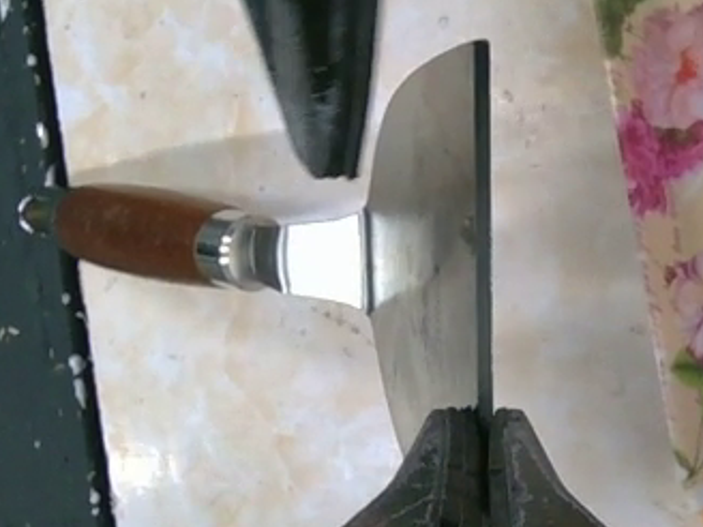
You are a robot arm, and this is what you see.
depth reading for the spot at column 429, row 489 (centimeters): 10.6
lens-to-spot at column 41, row 211 distance (centimeters): 31.2
viewer distance to the spot at column 127, row 498 (centimeters): 33.0
range to the spot at column 123, row 116 (centimeters): 31.5
greater camera distance (the spot at column 678, row 245, the spot at column 223, row 48): spot at column 223, row 48
the spot at column 635, row 198 distance to camera (centimeters): 23.5
distance the spot at column 223, row 48 to the spot at column 678, row 245 (centimeters): 15.1
the spot at column 429, row 489 → the spot at column 127, row 498 length (centimeters): 24.5
